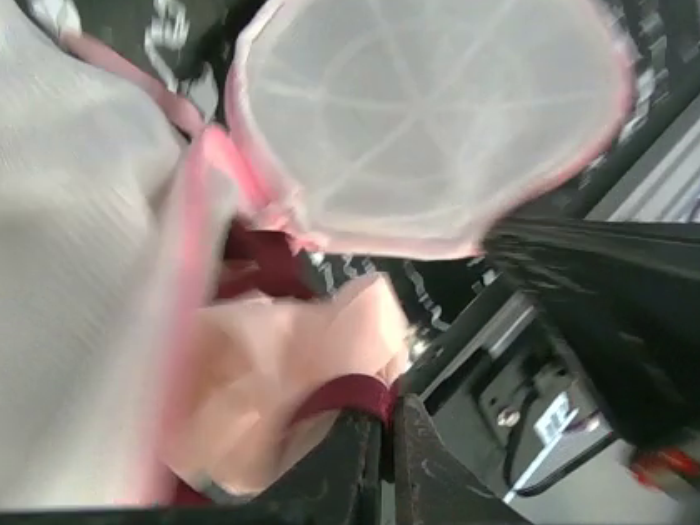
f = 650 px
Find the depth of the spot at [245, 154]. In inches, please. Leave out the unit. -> 10.1
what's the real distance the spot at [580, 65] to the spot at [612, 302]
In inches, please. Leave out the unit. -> 4.0
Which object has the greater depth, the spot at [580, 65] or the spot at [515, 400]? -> spot at [515, 400]
